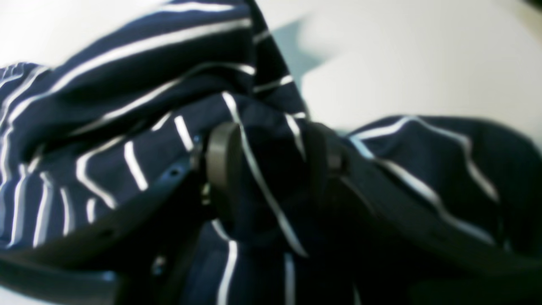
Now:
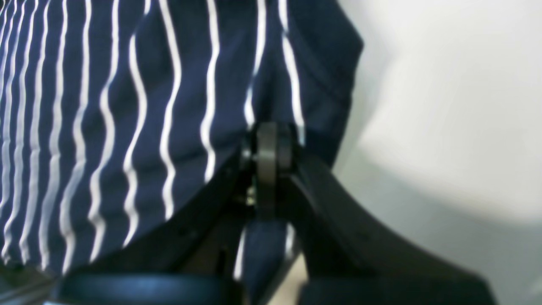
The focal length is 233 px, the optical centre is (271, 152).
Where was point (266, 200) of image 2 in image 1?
moved
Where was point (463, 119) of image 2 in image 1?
out of view
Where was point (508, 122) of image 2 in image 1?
out of view
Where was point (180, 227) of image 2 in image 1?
on the gripper
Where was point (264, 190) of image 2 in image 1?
moved
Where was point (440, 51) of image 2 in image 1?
out of view
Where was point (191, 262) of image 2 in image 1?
on the gripper
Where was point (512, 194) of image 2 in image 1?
out of view
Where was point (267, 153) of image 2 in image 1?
moved
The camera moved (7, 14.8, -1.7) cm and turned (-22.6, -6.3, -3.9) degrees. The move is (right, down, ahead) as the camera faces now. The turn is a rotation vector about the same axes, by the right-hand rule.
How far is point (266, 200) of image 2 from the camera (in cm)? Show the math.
Same point in image 1: it moved, so can't triangulate
Depth ≈ 9.5 cm
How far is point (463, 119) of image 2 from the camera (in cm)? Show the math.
Same point in image 1: out of view, so can't triangulate
Depth ≈ 9.6 cm
